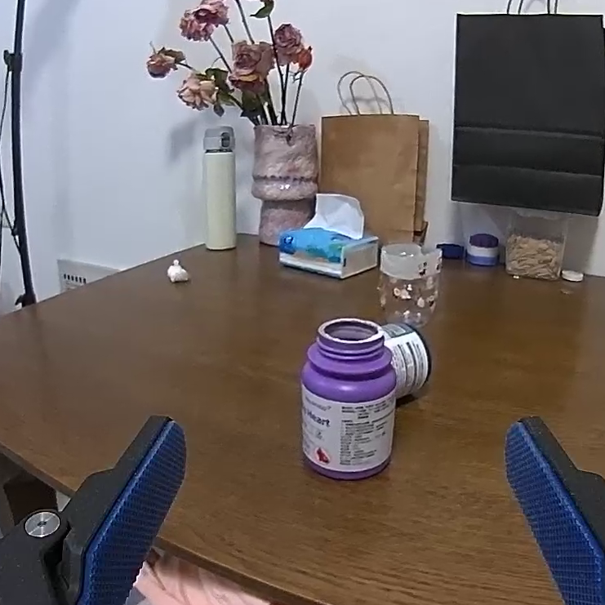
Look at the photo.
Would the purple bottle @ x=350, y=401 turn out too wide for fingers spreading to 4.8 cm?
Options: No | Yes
Yes
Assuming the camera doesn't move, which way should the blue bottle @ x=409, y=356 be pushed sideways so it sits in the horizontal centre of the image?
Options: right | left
left
